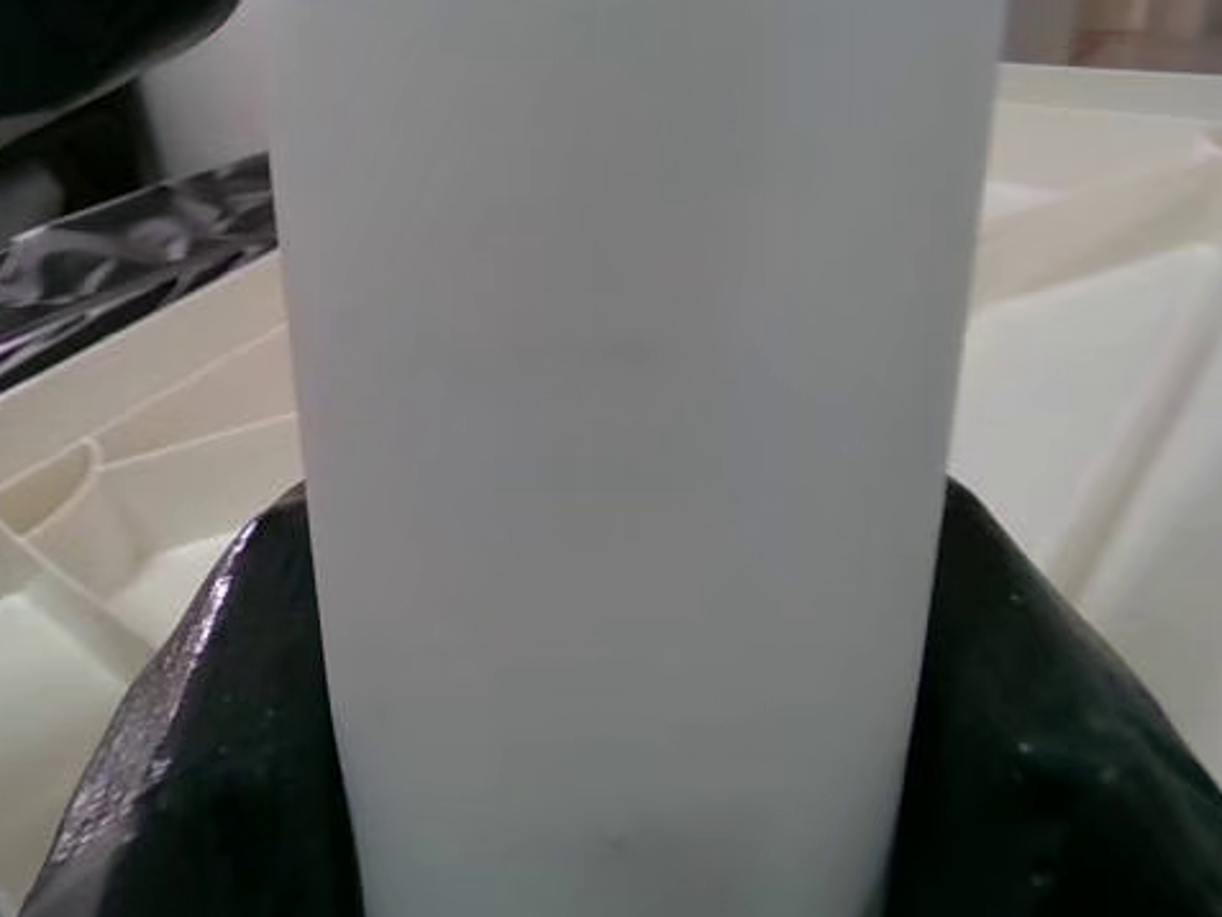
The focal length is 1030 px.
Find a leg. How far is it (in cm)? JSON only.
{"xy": [636, 390], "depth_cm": 5.2}
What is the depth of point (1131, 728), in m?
0.056
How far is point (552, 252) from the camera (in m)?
0.051
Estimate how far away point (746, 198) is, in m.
0.051
